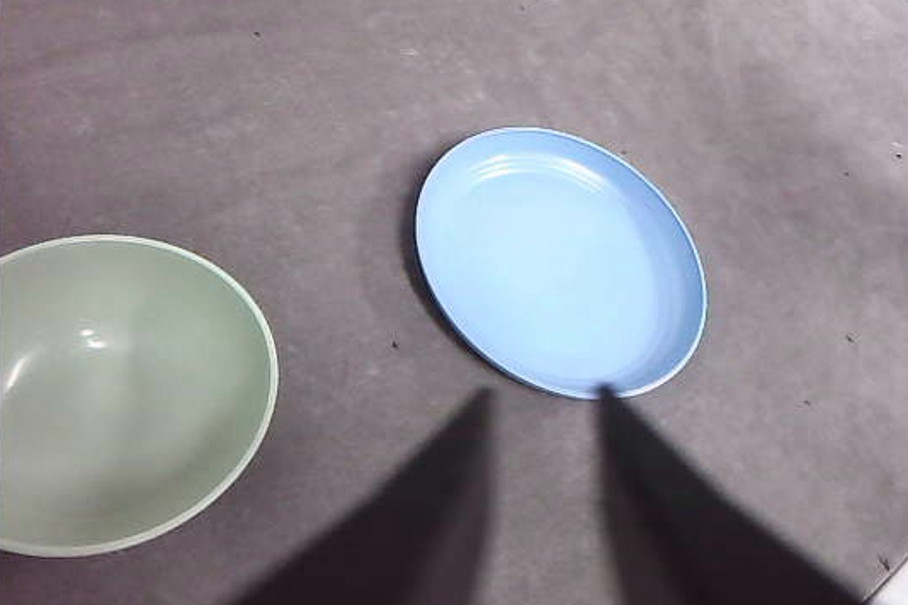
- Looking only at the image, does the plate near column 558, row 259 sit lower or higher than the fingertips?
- higher
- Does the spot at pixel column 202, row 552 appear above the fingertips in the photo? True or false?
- false
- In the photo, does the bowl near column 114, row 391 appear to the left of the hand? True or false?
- true
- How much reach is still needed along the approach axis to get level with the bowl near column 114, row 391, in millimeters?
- approx. 209 mm
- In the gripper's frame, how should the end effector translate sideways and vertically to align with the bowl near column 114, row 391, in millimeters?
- 205 mm left, 131 mm down
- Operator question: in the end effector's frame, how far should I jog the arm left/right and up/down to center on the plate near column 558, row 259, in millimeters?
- 6 mm right, 128 mm down
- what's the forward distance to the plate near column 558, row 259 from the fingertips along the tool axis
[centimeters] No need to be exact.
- approx. 36 cm
